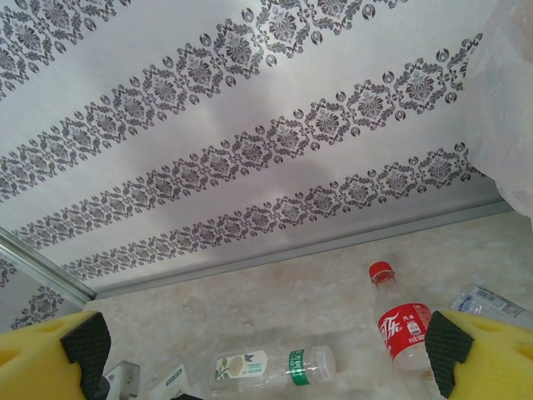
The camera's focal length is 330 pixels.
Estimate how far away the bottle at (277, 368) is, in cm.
42.5
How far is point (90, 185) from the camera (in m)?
0.591
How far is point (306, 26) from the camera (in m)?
0.365
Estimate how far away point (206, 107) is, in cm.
45.1
